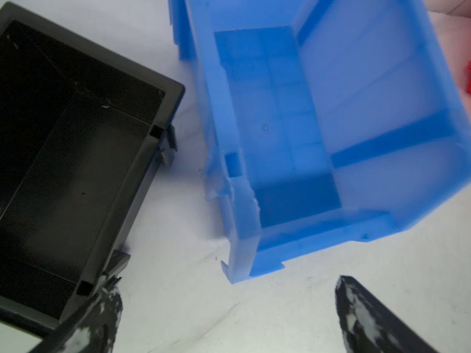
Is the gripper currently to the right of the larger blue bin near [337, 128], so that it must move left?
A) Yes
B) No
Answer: B
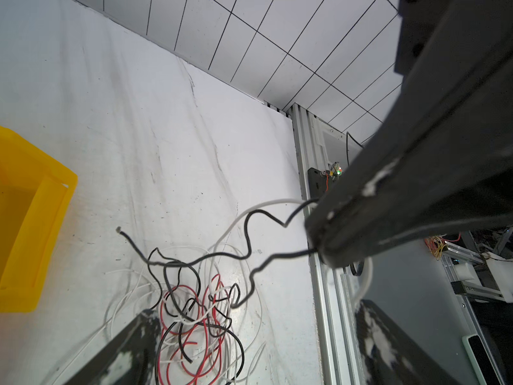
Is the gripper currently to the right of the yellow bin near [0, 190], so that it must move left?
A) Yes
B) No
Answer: A
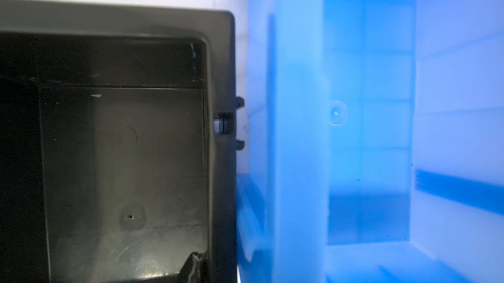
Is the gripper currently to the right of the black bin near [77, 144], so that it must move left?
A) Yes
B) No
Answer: A
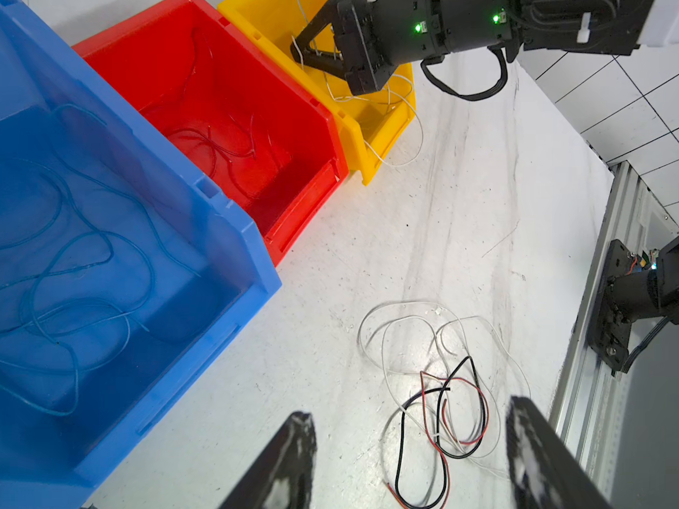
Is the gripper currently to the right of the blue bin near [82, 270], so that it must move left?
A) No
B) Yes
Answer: B
